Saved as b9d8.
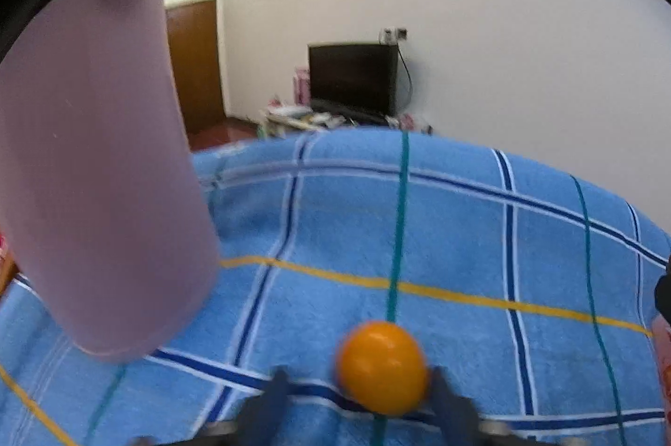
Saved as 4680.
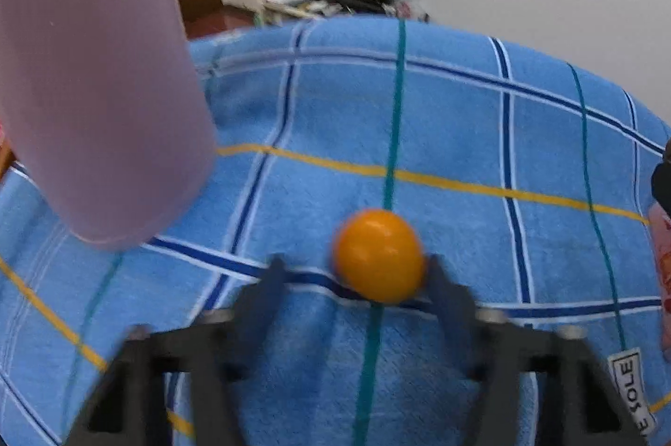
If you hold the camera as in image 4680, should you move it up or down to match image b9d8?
Up.
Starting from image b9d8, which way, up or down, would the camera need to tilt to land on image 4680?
Down.
